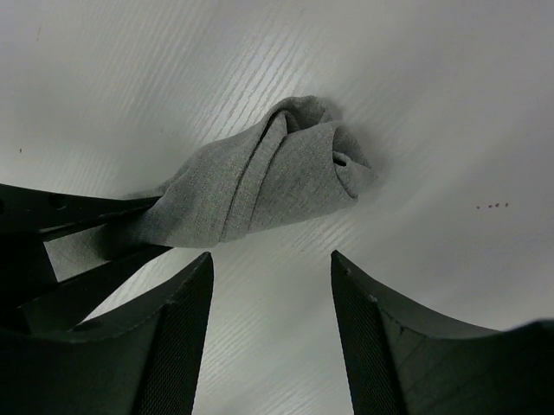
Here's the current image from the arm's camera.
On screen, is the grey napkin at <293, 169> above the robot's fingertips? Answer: yes
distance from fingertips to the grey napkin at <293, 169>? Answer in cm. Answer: around 3.9 cm
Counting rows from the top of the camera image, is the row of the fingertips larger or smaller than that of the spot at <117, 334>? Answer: smaller
